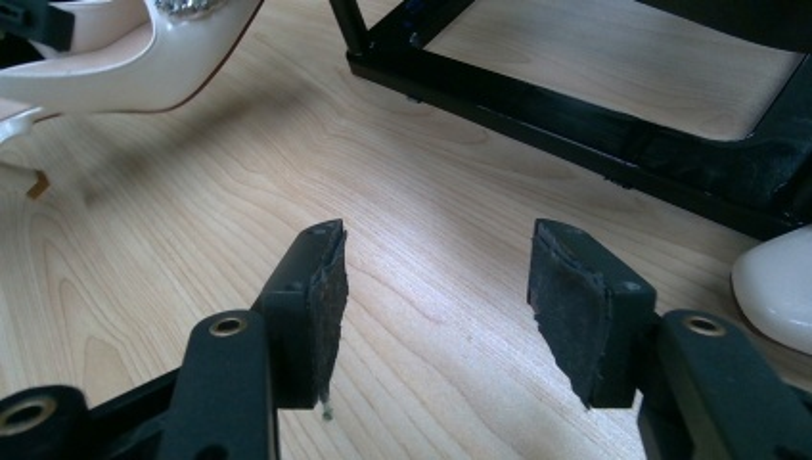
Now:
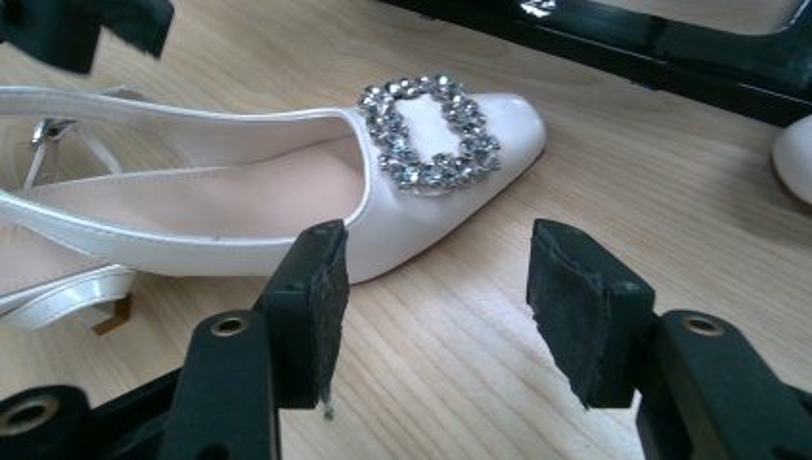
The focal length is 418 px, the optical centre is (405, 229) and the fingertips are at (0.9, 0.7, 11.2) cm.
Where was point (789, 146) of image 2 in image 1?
[746, 270]
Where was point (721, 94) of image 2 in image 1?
[690, 200]
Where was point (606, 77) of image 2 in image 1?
[580, 171]
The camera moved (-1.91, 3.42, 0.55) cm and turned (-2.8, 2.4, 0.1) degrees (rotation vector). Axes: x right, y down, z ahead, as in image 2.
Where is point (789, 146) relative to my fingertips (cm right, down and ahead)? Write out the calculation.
Same point in image 1: (746, 270)
Lens distortion: small
Corrected for the turn = (746, 270) rotated by (2.8, -2.4, -0.1) degrees = (717, 248)
Shift in y = 248 − 146 = 102 px
Pixels from centre = 248 − 229 = 19 px
Depth = (focal length × move down − pixels from centre × move ahead) ÷ shift = (418 × 3.42 − 19 × 0.55) ÷ 102 = (1429.56 − 10.45) ÷ 102 = 1419.11 ÷ 102 = 13.9 cm
Right of the camera = (x − centre x) × depth ÷ focal length = (789 − 405) × 13.9 ÷ 418 = 12.8 cm
Down from the camera = (y − centre y) × depth ÷ focal length = (146 − 229) × 13.9 ÷ 418 = -2.8 cm
From the fingertips = (right, down, depth) − fingertips = (12.8, -2.8, 13.9) − (0.9, 0.7, 11.2) = (11.9, -3.5, 2.7) cm
Between the fingers? no
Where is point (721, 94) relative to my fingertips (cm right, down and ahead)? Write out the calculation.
Same point in image 1: (690, 200)
Lens distortion: small
Corrected for the turn = (690, 200) rotated by (2.8, -2.4, -0.1) degrees = (666, 180)
Shift in y = 180 − 94 = 86 px
Pixels from centre = 180 − 229 = -49 px
Depth = (focal length × move down − pixels from centre × move ahead) ÷ shift = (418 × 3.42 − (-49) × 0.55) ÷ 86 = (1429.56 − (-26.95)) ÷ 86 = 1456.51 ÷ 86 = 16.9 cm
Right of the camera = (x − centre x) × depth ÷ focal length = (721 − 405) × 16.9 ÷ 418 = 12.8 cm
Down from the camera = (y − centre y) × depth ÷ focal length = (94 − 229) × 16.9 ÷ 418 = -5.5 cm
From the fingertips = (right, down, depth) − fingertips = (12.8, -5.5, 16.9) − (0.9, 0.7, 11.2) = (11.9, -6.2, 5.7) cm
Between the fingers? no
